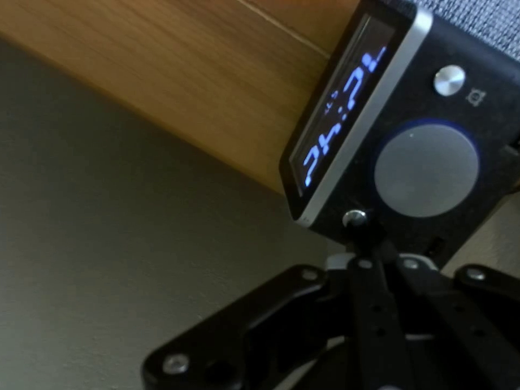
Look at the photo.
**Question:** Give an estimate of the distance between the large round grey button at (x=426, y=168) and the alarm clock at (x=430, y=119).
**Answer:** 0.019 meters.

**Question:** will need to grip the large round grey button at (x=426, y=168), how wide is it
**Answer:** 0.039 meters.

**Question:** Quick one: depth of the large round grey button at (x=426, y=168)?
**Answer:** 0.154 meters.

